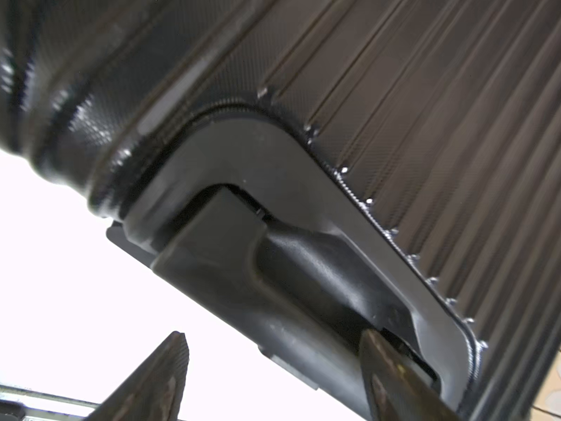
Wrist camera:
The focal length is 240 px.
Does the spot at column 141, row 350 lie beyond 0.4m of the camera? No
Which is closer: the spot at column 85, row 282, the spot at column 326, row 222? The spot at column 326, row 222 is in front.
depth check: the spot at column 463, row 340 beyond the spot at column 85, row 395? No
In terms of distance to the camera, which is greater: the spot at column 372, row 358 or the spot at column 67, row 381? The spot at column 67, row 381 is deeper.
